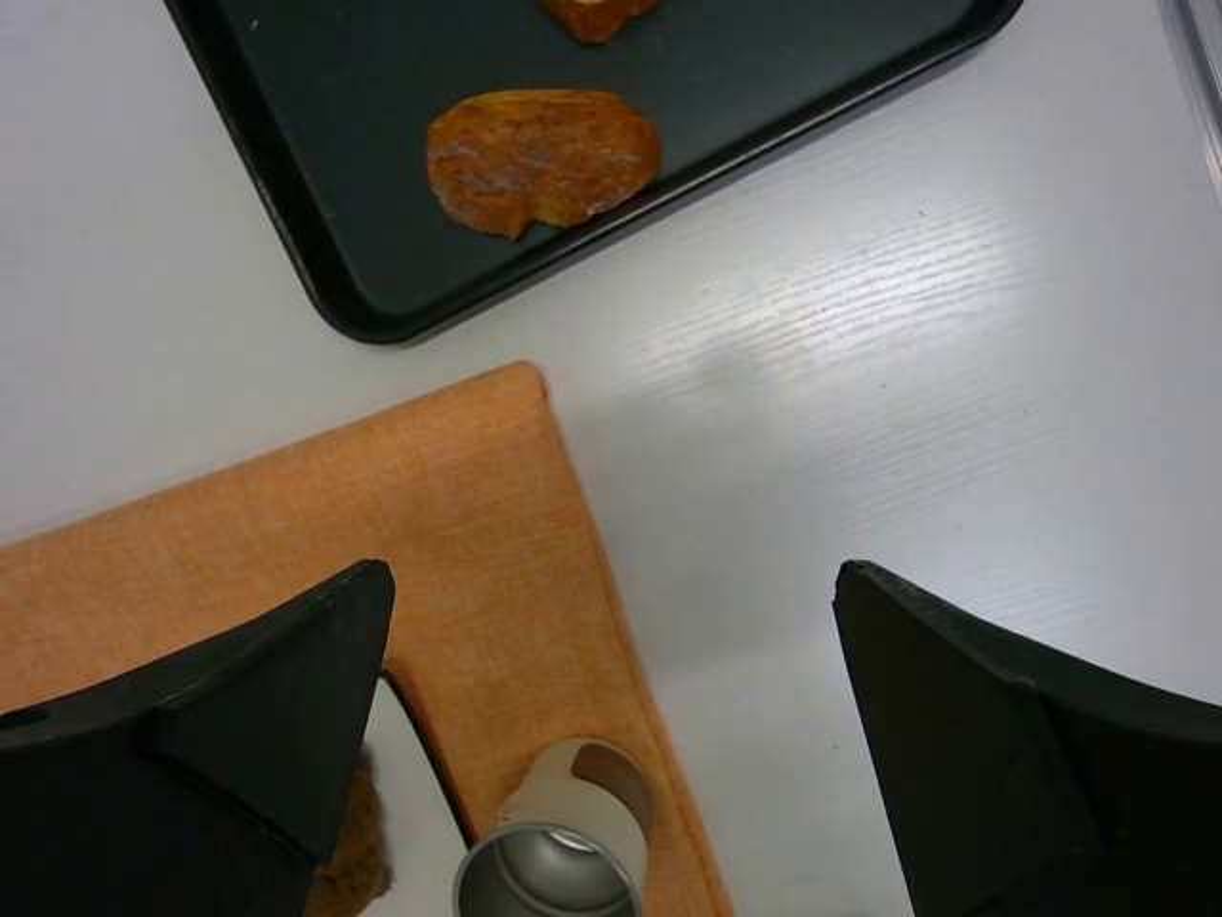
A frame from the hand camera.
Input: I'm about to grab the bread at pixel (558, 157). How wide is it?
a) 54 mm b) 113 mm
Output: a
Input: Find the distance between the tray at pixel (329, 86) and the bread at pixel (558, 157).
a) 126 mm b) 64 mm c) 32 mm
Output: a
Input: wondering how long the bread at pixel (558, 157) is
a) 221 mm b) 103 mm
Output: b
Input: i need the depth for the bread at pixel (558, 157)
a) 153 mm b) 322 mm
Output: b
